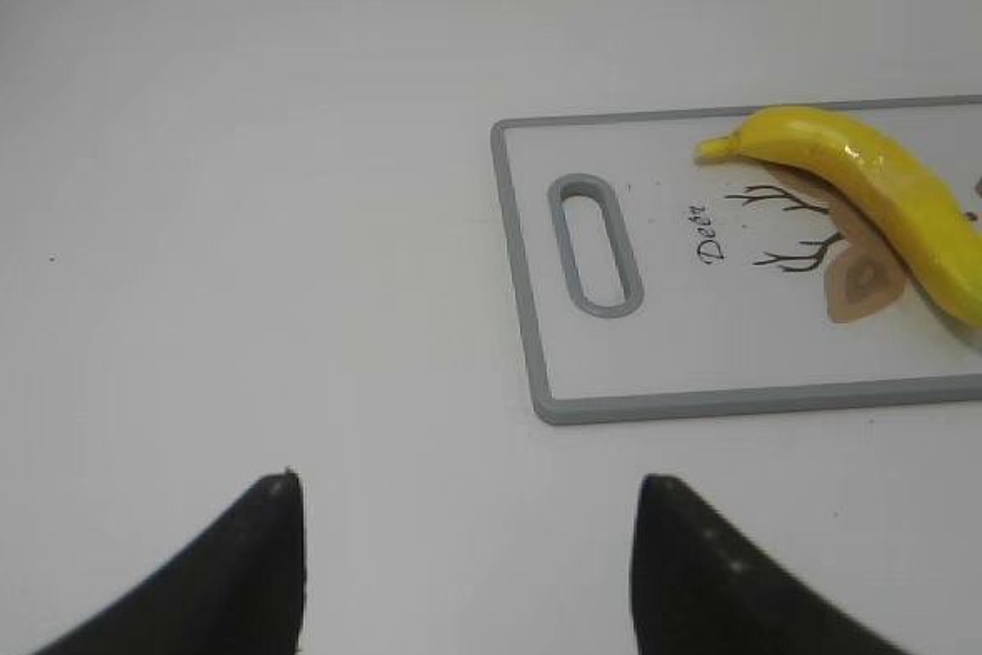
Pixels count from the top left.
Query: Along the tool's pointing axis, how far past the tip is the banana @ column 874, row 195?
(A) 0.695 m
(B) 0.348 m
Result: B
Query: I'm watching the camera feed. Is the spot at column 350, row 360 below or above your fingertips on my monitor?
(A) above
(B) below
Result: A
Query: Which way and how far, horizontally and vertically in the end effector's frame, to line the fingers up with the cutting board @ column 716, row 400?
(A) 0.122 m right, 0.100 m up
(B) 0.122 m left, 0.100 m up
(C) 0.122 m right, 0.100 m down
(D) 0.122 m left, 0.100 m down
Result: C
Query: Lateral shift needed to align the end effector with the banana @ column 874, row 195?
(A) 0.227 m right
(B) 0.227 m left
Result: A
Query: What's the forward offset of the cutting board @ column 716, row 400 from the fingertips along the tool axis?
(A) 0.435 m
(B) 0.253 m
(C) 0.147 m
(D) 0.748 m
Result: B
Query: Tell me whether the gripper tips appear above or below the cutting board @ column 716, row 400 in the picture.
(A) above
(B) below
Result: B
